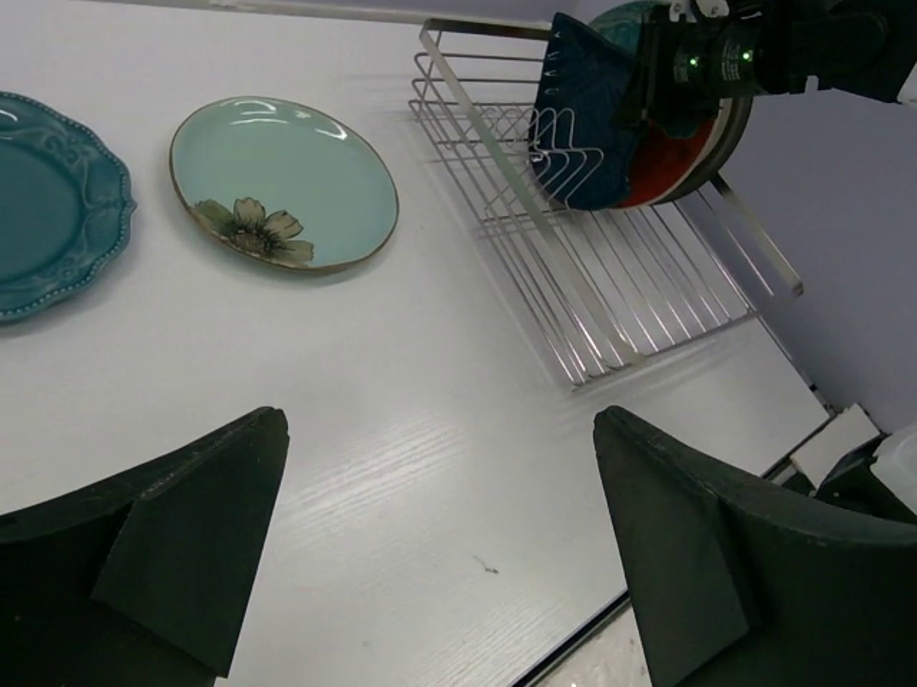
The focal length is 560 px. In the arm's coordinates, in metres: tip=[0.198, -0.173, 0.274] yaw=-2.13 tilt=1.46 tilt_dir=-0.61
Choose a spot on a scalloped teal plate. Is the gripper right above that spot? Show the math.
Scalloped teal plate: pixel (68, 203)
Spot straight below the gripper: (288, 580)
Gap right in the image ≈ -0.201 m
Gap up in the image ≈ 0.244 m
Image right, in the arm's axes = (cos(yaw), sin(yaw)) = (cos(-2.13), sin(-2.13)) = (-0.531, -0.848)
Image up, in the arm's axes = (-sin(yaw), cos(yaw)) = (0.848, -0.531)
Move = gap right × image right + gap up × image up = -0.201 × (-0.531, -0.848) + 0.244 × (0.848, -0.531) = (0.314, 0.041) m
Target = tip + move = (0.198, -0.173) + (0.314, 0.041) = (0.512, -0.132) m
Length of the move = √(0.314² + 0.041²) = 0.317 m
Lined up (within 0.02 m)? 0.317 ≥ 0.02, so no
